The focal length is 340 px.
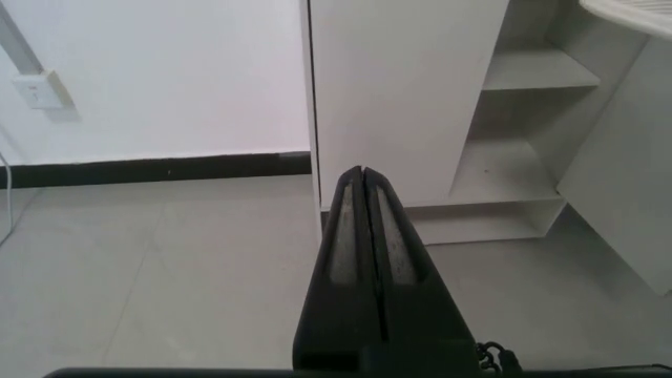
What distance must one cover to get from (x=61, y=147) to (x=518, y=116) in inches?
34.55

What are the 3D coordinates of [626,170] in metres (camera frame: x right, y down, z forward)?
(0.383, -0.029, 0.432)

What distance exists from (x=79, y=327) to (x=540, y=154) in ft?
2.62

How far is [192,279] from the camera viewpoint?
56.8 centimetres

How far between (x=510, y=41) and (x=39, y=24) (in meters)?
0.75

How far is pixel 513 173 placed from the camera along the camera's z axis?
0.57m

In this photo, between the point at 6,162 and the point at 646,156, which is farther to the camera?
the point at 6,162

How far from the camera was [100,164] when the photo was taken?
678 millimetres

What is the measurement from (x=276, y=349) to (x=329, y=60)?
399 millimetres

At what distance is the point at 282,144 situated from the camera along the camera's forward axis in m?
0.69

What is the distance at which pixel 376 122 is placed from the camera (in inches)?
16.83

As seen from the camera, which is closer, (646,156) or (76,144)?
(646,156)

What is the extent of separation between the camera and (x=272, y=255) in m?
0.60

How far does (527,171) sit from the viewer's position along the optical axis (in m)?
0.57

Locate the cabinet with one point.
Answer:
(399, 95)

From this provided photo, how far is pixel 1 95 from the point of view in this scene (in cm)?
58.3

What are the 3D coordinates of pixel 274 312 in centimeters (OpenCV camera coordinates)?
(-9.1, 18.7, 53.0)
